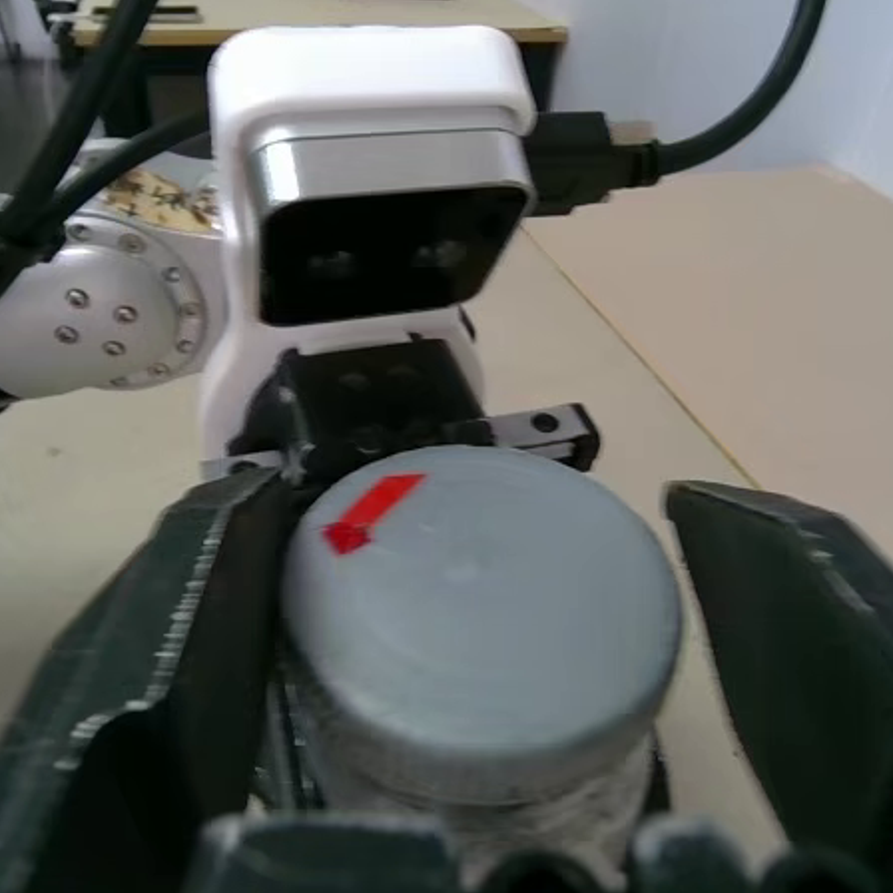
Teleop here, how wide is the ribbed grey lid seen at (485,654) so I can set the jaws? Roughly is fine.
approx. 4 cm

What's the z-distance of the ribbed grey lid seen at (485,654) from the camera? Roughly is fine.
approx. 8 cm

